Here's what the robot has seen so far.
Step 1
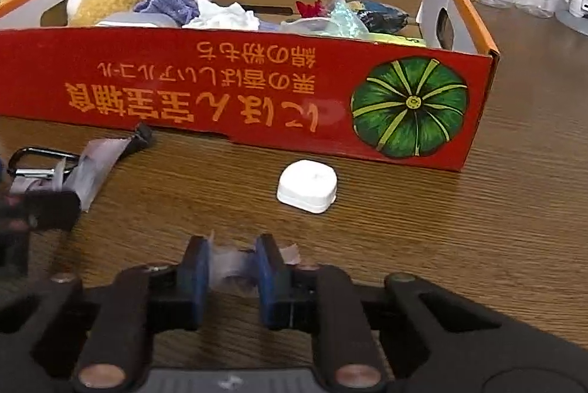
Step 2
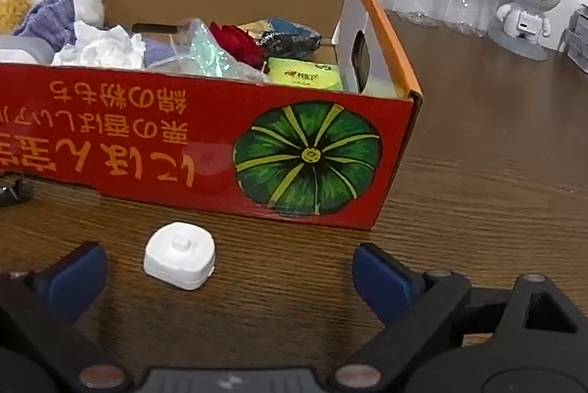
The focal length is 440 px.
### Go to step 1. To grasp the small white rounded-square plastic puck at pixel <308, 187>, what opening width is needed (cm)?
2.8 cm

